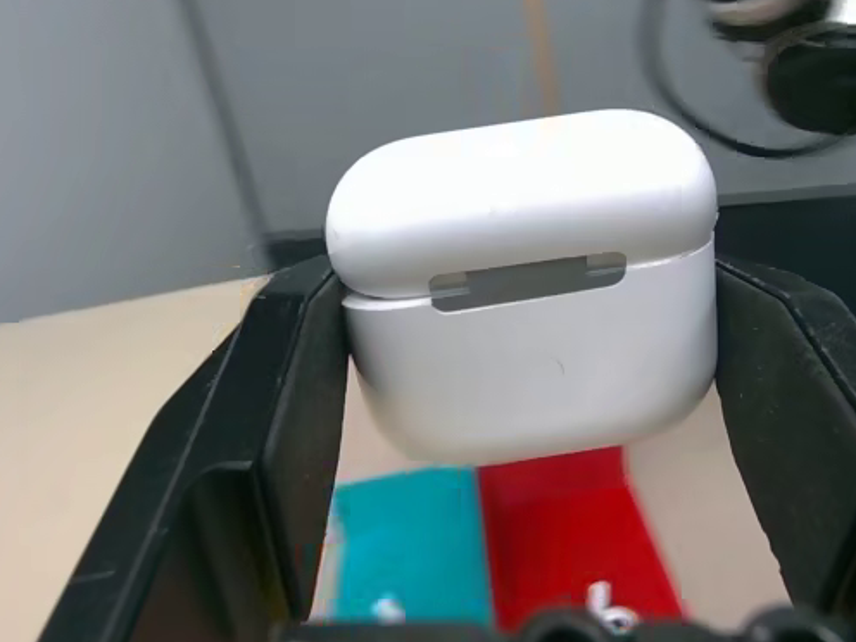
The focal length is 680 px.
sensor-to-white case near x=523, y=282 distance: 8.4 centimeters
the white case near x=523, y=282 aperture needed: 4.7 centimeters
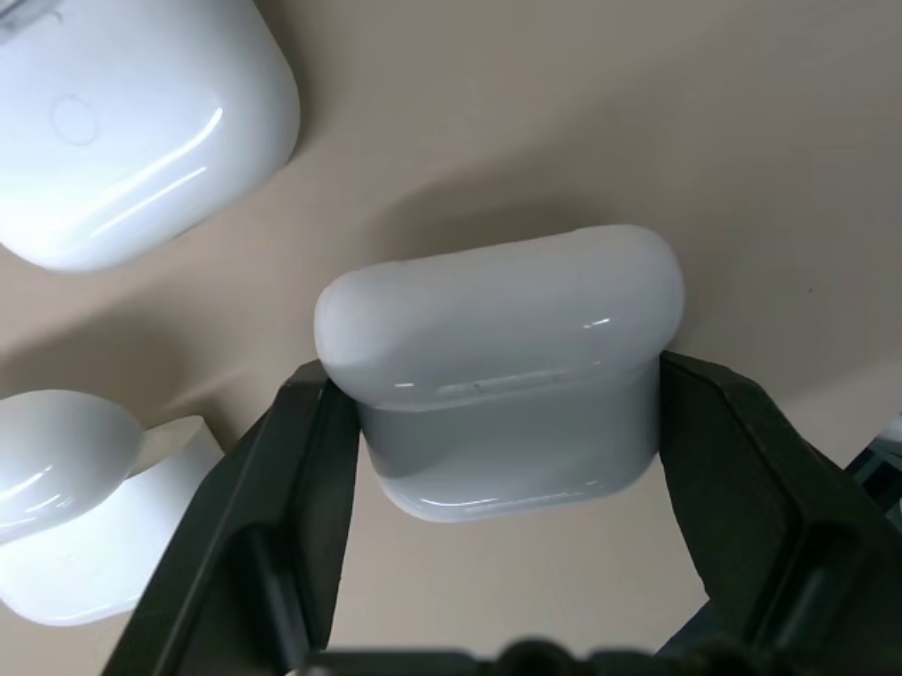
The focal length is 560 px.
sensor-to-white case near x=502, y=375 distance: 7.7 centimeters
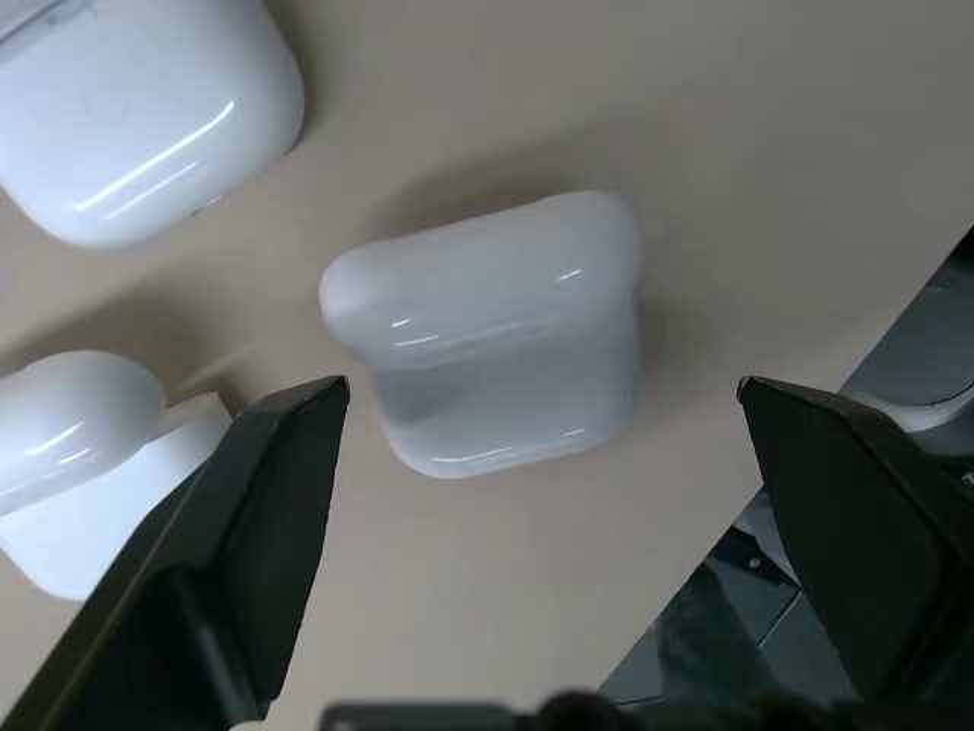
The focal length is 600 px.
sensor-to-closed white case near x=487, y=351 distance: 10.1 centimeters
